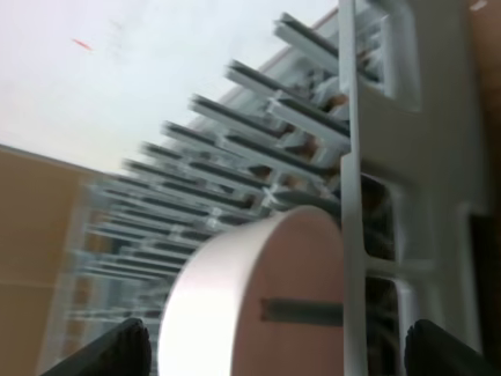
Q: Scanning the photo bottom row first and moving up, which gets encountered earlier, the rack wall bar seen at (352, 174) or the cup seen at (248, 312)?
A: the cup
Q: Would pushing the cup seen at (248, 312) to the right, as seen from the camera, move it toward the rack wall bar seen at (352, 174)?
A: yes
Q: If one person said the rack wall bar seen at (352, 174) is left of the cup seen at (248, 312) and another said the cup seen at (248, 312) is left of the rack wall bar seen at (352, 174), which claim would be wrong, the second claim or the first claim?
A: the first claim
